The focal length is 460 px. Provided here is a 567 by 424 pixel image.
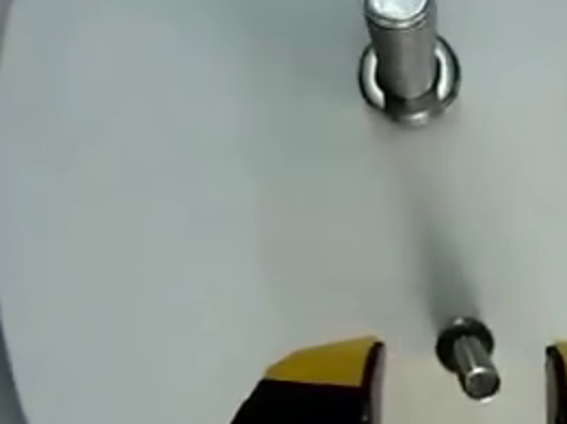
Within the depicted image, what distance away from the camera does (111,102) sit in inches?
8.27

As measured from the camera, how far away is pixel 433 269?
15.5 centimetres

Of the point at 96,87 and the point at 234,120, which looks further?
the point at 96,87

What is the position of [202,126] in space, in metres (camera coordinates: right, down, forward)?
(-0.035, -0.034, 0.191)

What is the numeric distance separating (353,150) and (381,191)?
0.74 inches

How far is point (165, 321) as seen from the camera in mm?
187

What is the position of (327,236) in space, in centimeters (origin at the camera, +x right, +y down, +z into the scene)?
(1.6, 0.9, 16.9)

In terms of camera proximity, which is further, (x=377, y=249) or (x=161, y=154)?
(x=161, y=154)

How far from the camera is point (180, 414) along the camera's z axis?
181 millimetres

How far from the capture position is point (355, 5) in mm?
176

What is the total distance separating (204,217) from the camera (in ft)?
0.608

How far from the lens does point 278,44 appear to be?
185 mm

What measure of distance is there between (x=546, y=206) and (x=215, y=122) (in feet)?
0.441

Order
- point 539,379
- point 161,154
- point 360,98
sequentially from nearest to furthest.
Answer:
point 539,379, point 360,98, point 161,154

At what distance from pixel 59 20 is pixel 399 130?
211 mm

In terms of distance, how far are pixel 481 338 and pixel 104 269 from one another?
159 millimetres

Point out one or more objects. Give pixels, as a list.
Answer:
- small upright bolt [470,358]

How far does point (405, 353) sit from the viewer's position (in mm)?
155
